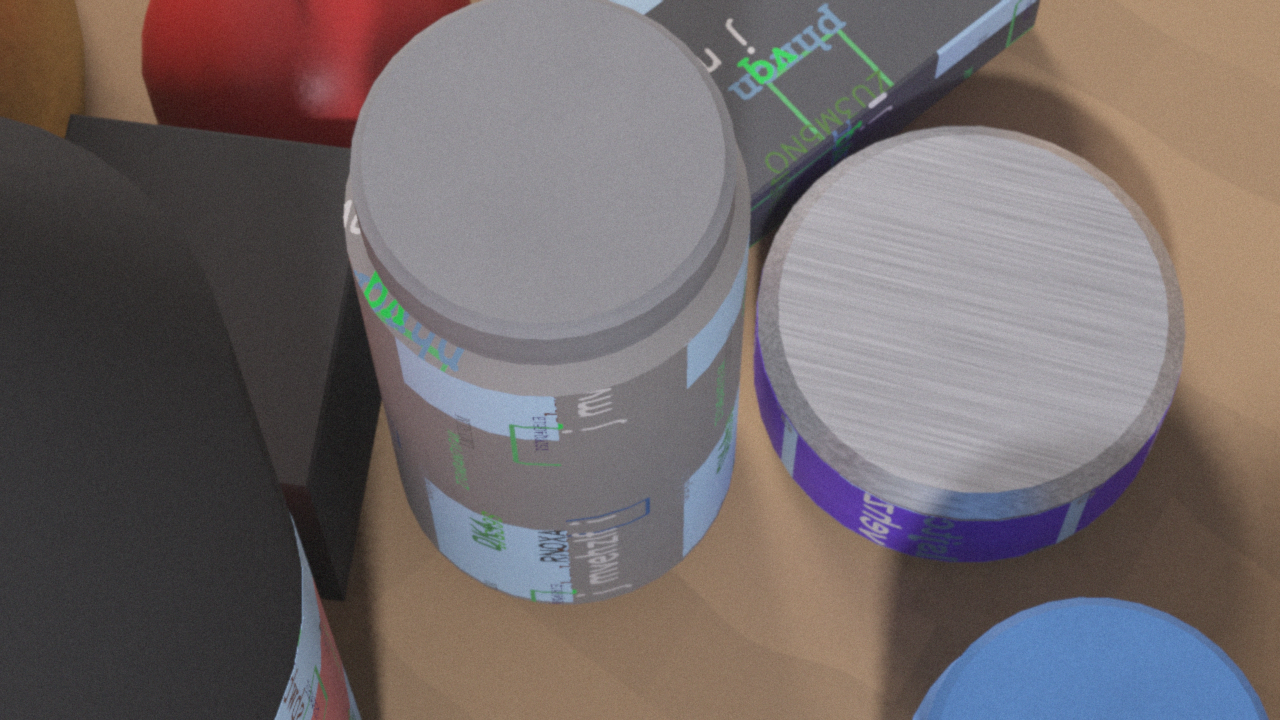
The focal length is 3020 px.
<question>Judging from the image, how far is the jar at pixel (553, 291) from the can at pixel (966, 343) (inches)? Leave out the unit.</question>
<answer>5.3</answer>
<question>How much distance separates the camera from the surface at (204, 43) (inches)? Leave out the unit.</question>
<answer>23.4</answer>
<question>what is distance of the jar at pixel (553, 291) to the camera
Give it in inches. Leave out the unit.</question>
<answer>19.1</answer>
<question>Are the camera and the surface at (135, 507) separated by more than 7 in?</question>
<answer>yep</answer>
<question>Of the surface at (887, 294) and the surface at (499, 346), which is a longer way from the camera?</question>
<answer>surface at (887, 294)</answer>
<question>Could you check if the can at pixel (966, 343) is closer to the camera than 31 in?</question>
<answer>yep</answer>
